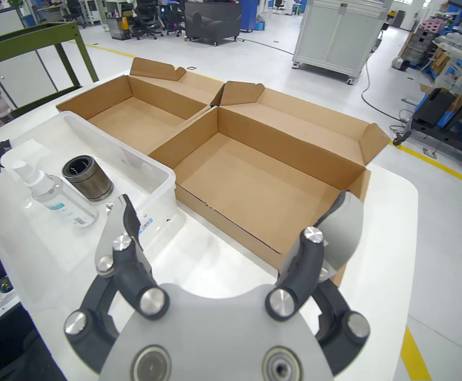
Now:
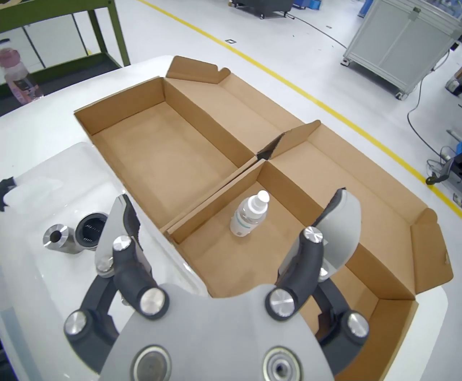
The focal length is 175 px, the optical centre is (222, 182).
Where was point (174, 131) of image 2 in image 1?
[143, 113]
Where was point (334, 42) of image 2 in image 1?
[283, 52]
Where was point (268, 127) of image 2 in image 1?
hidden
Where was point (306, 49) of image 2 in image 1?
[259, 63]
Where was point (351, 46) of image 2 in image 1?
[296, 51]
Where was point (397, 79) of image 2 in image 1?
[345, 68]
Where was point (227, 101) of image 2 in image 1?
[185, 88]
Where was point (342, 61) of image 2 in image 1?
[292, 65]
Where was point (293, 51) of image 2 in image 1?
[248, 65]
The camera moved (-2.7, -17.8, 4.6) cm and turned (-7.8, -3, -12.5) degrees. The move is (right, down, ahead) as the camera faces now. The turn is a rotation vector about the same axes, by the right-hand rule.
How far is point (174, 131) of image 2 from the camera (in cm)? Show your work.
In image 1: (143, 113)
Lens distortion: small
Corrected for the turn = (143, 113) rotated by (7.8, 3, 12.5) degrees = (169, 70)
Disparity in y = 70 - 131 = -61 px
Pixels from centre = 70 - 182 = -112 px
Depth = (focal length × move down - pixels from centre × move ahead) / disparity = (175 × (-17.8) - (-112) × 4.6) / (-61) = (-3115 - (-515.2)) / (-61) = -2599.8 / (-61) = 42.6 cm
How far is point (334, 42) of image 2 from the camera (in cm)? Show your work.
In image 1: (283, 52)
Lens distortion: too large to triangulate
Estimated depth ≈ 252.3 cm
